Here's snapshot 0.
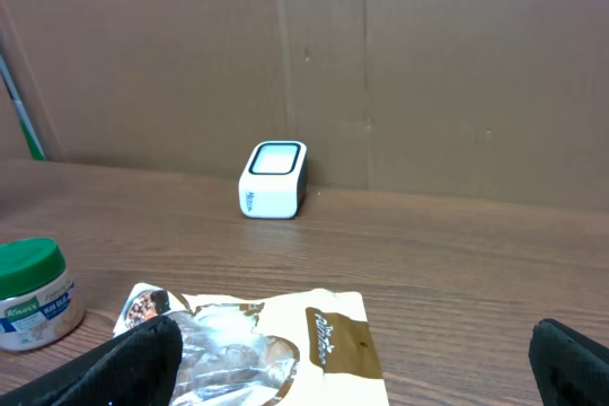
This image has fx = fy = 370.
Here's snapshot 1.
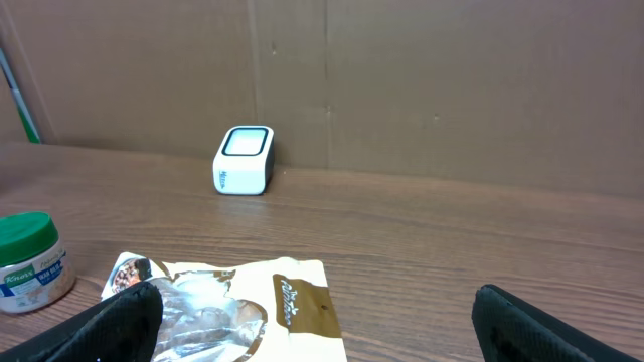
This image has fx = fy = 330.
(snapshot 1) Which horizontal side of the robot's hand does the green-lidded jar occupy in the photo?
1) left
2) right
1) left
